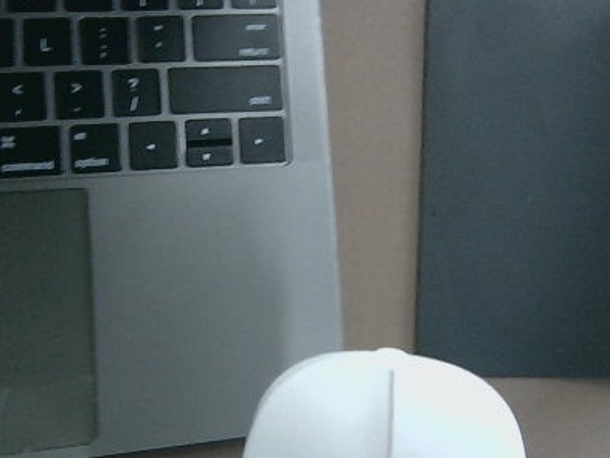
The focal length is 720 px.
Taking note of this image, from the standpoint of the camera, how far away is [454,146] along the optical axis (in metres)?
0.277

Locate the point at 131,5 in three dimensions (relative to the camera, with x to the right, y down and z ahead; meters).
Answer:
(-0.061, -0.079, 0.255)

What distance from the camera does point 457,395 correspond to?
13.4 centimetres

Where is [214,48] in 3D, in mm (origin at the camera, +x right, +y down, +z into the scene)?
(-32, -64, 259)

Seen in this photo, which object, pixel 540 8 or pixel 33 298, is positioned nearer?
pixel 33 298

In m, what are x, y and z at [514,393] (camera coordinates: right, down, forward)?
(0.080, 0.063, 0.275)

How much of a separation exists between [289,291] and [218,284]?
2.5cm

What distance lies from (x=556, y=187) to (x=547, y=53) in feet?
0.175

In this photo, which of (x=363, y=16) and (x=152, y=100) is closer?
(x=152, y=100)

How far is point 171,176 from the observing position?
25.2cm

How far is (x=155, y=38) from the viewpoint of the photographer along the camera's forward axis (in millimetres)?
255

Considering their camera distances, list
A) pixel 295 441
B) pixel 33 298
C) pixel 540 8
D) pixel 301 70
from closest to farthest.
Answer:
1. pixel 295 441
2. pixel 33 298
3. pixel 301 70
4. pixel 540 8

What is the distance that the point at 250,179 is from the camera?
25.7cm

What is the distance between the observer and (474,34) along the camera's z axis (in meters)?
0.283

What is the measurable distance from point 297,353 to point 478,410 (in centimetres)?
12.6

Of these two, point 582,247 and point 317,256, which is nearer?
point 317,256

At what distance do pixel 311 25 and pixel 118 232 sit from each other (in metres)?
0.102

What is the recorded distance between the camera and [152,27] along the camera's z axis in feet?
0.839

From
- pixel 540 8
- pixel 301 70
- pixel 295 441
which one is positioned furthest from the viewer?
pixel 540 8

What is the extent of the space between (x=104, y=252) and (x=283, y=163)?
0.069 m

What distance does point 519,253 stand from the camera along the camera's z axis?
0.278 meters

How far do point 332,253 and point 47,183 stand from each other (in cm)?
10.1

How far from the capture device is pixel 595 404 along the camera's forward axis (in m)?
0.279
